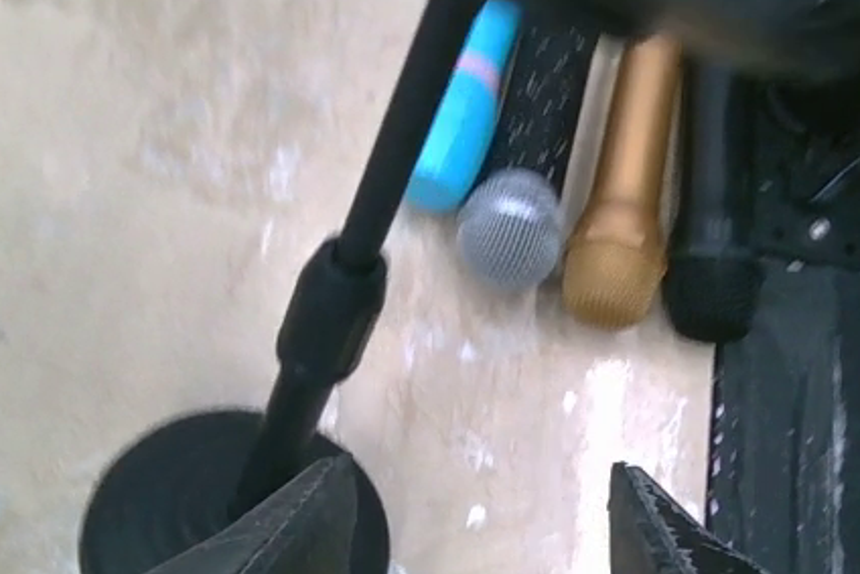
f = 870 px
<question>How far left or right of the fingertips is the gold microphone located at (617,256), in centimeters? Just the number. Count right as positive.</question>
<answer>5.0</answer>
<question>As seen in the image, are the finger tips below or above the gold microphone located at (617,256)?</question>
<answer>below</answer>
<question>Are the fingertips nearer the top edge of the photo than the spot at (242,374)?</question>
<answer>no</answer>
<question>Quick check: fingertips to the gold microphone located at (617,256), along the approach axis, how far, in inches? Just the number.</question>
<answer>8.3</answer>
